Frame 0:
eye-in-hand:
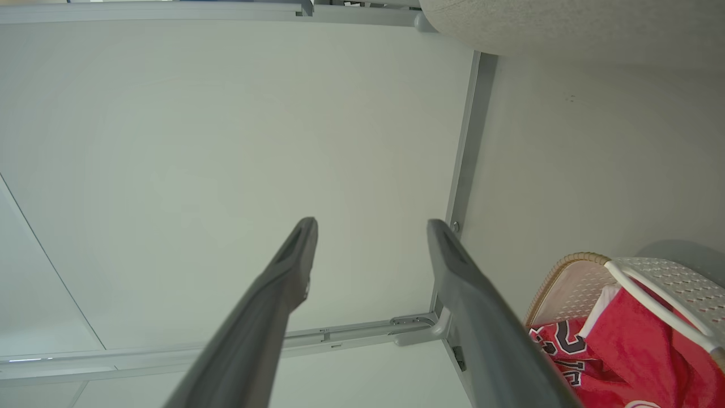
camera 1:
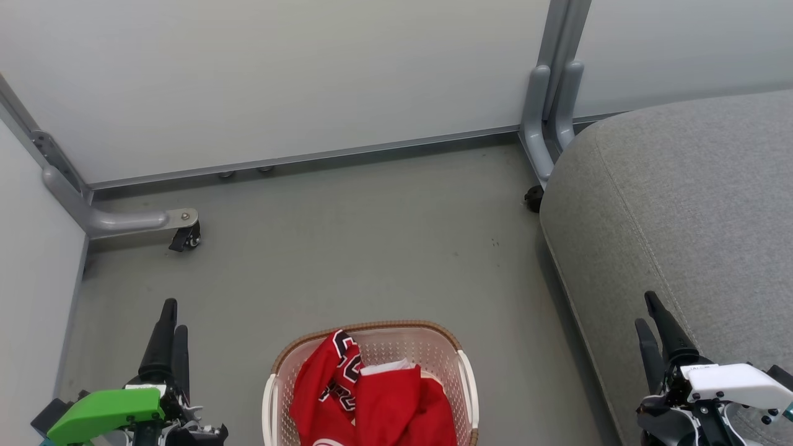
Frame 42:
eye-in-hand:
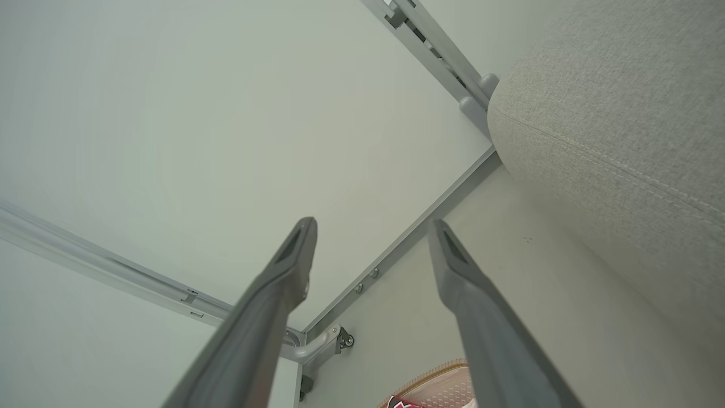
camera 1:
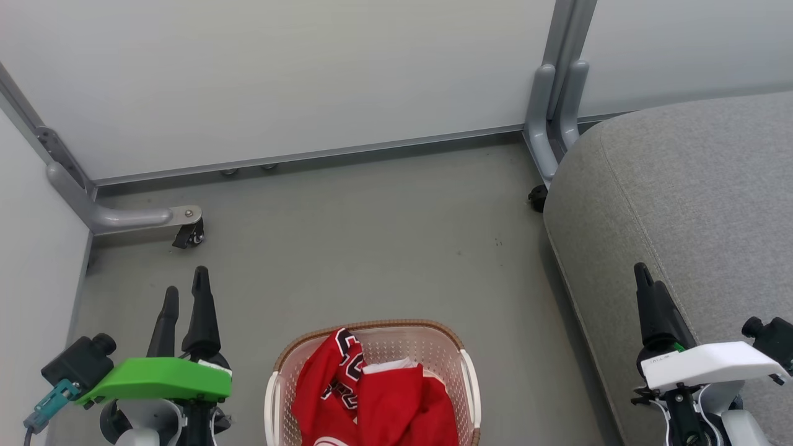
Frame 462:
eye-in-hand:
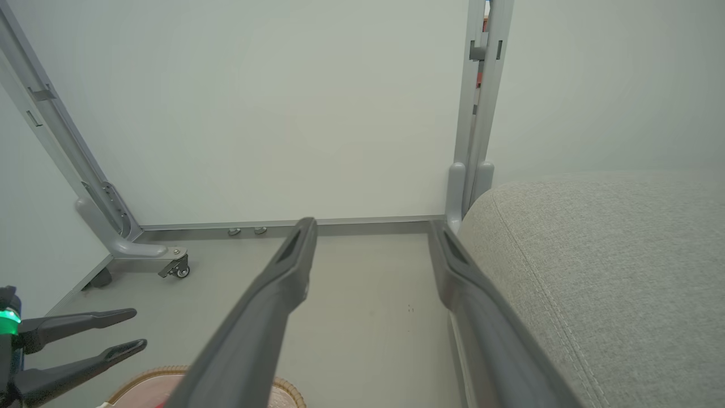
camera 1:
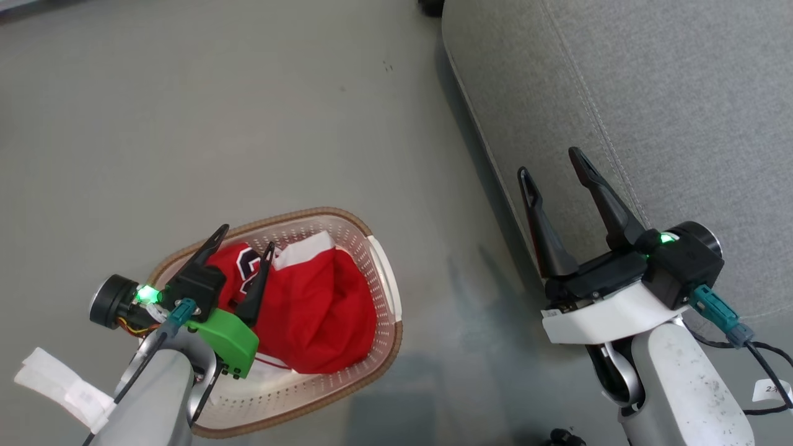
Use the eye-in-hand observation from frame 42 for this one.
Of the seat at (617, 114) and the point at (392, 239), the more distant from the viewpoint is the point at (392, 239).
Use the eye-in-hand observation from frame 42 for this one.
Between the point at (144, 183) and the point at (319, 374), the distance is 768 millimetres.
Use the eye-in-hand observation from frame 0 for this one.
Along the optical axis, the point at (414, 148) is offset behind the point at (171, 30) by 185 millimetres.
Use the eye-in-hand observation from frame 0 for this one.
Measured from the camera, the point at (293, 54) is 592 millimetres away.
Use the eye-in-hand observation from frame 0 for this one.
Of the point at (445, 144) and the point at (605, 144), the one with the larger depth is the point at (445, 144).
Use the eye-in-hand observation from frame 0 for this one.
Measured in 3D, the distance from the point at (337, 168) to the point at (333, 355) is 549 millimetres.
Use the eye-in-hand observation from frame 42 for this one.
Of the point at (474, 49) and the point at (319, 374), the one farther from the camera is the point at (319, 374).
